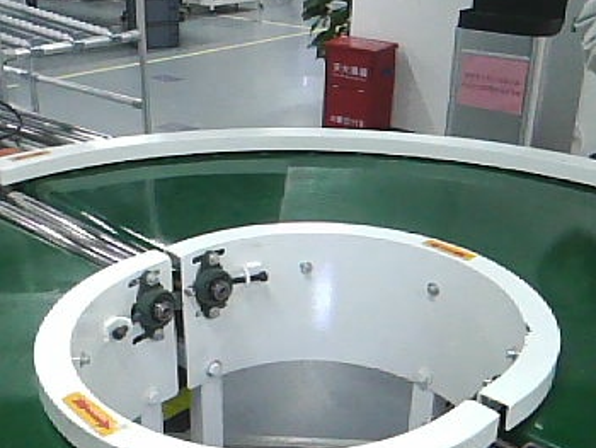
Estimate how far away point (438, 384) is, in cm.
128.0
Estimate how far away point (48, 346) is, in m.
0.965
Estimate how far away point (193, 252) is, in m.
1.222
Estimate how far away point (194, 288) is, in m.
1.234
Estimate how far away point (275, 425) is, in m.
2.243
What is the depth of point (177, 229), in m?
1.428
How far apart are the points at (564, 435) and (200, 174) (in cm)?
105.5
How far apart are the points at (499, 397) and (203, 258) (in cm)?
51.6
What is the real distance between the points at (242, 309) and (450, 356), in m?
0.326
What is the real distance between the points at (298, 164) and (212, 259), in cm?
57.9
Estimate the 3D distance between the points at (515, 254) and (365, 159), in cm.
51.2
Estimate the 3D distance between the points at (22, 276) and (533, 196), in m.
0.975
